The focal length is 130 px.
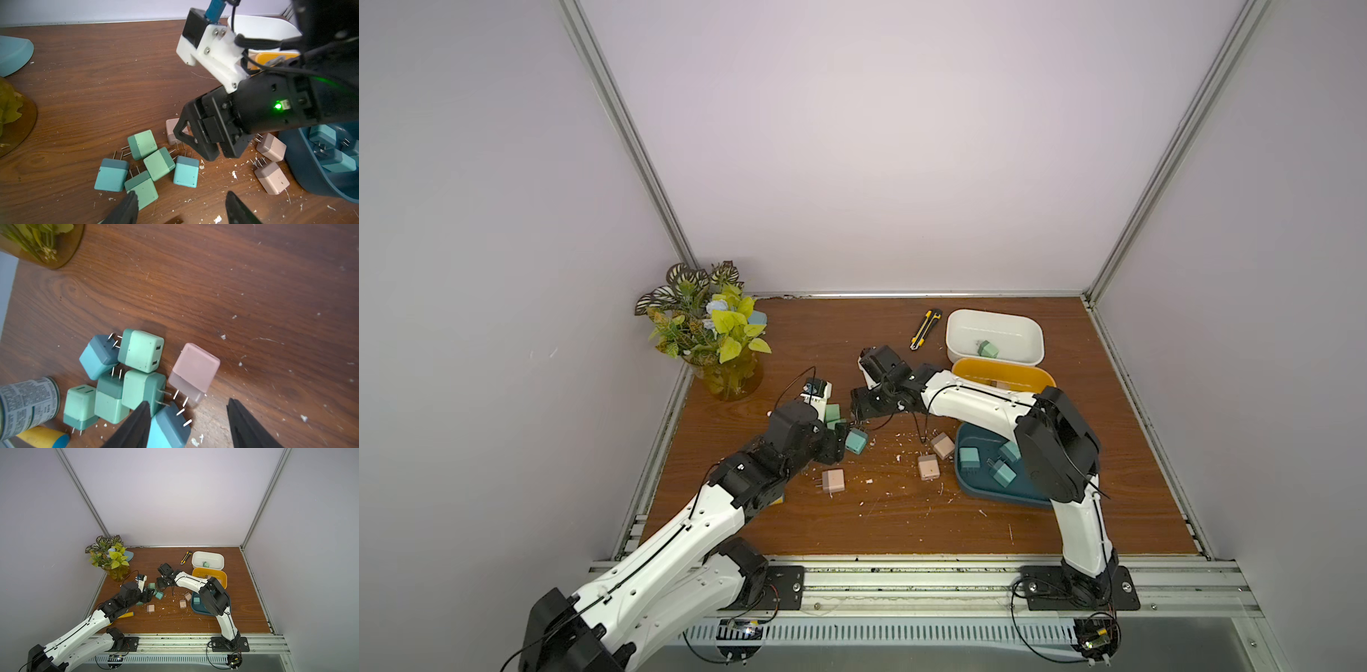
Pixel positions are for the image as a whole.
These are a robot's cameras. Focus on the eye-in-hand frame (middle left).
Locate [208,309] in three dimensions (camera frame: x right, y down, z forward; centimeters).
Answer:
(2.9, -3.2, 15.9)

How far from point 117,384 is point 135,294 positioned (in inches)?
4.86

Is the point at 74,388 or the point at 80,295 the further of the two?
the point at 80,295

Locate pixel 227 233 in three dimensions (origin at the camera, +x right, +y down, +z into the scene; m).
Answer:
(0.053, -0.122, 0.159)

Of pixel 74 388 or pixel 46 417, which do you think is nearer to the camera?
pixel 74 388

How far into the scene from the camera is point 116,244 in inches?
8.33

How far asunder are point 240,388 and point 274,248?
0.153 meters

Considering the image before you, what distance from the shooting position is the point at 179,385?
136 millimetres

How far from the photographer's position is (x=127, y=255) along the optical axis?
0.666 ft

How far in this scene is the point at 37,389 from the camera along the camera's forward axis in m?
0.201

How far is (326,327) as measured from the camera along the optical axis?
0.124m

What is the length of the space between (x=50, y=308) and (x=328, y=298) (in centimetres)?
42.6

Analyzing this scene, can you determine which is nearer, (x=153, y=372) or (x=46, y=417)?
(x=153, y=372)

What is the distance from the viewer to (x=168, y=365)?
0.551 feet

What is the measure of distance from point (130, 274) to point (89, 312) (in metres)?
0.097

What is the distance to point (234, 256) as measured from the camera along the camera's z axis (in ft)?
0.507

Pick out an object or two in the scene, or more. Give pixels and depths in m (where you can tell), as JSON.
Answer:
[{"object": "teal-blue plug", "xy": [168, 427], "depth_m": 0.135}, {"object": "printed can", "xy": [29, 398]}]

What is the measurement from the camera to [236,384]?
0.471 feet
